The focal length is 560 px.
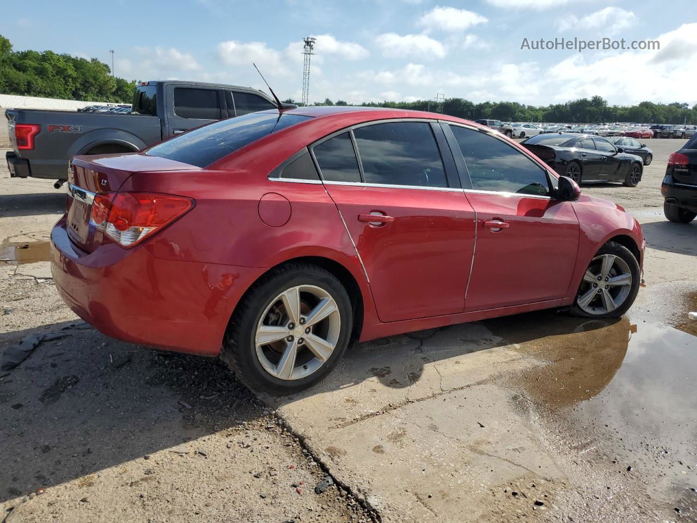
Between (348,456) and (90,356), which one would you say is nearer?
(348,456)

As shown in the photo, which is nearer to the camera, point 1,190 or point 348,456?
point 348,456

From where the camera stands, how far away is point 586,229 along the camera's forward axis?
439cm

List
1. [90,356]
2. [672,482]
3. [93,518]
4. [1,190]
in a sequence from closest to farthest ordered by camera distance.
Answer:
1. [93,518]
2. [672,482]
3. [90,356]
4. [1,190]

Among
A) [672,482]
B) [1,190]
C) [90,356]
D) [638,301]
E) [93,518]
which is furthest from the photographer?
[1,190]

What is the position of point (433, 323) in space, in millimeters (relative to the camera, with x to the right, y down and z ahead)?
(572, 418, 3730)

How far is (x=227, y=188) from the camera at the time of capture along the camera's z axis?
2.80 meters

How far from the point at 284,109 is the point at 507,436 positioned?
2.49 metres

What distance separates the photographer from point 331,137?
10.8 ft

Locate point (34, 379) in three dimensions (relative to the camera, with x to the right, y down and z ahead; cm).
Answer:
(-180, 68, 320)

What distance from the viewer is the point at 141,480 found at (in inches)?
95.0

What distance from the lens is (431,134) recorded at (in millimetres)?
3742

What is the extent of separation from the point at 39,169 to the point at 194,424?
6.30m

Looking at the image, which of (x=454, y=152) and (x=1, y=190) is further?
(x=1, y=190)

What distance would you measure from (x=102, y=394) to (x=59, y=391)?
0.25m

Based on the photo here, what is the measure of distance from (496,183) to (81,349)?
119 inches

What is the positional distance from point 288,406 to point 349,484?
2.41 ft

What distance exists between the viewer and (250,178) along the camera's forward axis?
290 cm

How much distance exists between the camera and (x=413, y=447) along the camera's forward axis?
2.77 m

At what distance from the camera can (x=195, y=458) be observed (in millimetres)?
2586

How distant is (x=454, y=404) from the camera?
3.23m

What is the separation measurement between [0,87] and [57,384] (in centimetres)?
8570

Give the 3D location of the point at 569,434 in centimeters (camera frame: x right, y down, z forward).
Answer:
(119, 93, 299)
